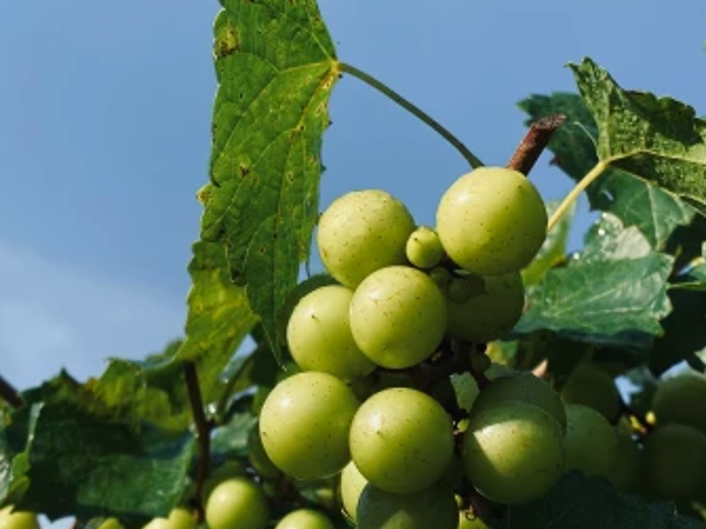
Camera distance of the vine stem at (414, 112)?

368 mm

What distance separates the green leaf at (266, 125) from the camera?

379 mm

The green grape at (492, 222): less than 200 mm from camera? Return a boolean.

False

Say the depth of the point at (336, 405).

350 mm

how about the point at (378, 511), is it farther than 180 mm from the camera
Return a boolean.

True

